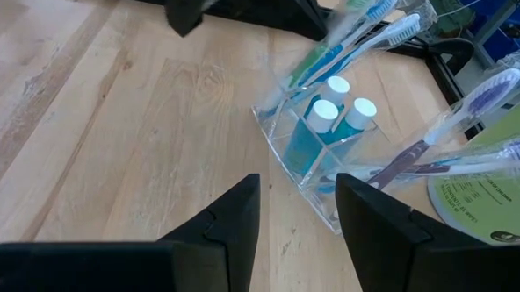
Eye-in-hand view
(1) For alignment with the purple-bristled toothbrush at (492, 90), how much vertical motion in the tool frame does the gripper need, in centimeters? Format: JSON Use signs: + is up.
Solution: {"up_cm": 2.5}
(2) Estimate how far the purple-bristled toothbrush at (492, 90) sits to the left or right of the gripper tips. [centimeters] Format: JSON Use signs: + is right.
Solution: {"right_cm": 11.1}
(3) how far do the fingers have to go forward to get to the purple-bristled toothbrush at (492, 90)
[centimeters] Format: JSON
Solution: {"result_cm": 5.7}
